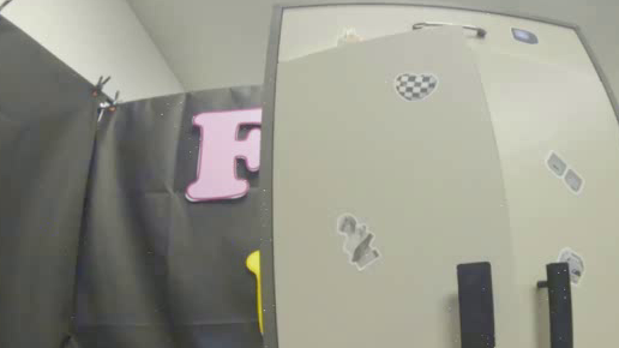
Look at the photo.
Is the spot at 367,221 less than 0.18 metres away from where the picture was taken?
No.
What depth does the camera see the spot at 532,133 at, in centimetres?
Approx. 43.8 centimetres.
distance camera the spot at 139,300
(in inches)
Approx. 38.5 inches.
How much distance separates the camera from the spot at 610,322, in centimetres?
Approx. 34.3 centimetres.
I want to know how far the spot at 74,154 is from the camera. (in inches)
Approx. 44.0 inches.
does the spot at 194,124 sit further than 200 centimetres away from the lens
No.
